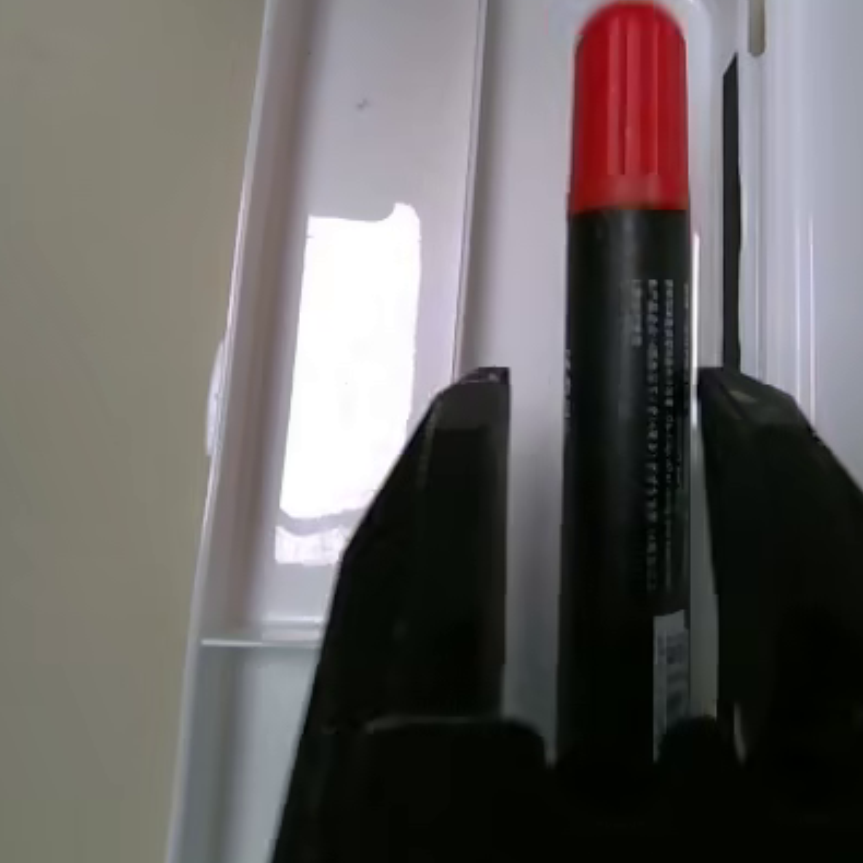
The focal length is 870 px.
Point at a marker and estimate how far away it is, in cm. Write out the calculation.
Location: (623, 606)
Opposite edges: (566, 391), (688, 393)
Span in pixels = sqrt((688 - 566)**2 + (393 - 391)**2) = 122 px
True span ~ 1.6 cm
Distance = focal length * true span / span in pixels = 870 * 1.6 / 122 = 11.4 cm
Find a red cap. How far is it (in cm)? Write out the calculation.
Location: (628, 97)
Opposite edges: (628, 1), (628, 206)
Span in pixels = 206 - 1 = 205 px
True span ~ 2.8 cm
Distance = focal length * true span / span in pixels = 870 * 2.8 / 205 = 11.9 cm
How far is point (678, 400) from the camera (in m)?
0.114
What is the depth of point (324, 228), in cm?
15.4
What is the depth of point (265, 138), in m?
0.155
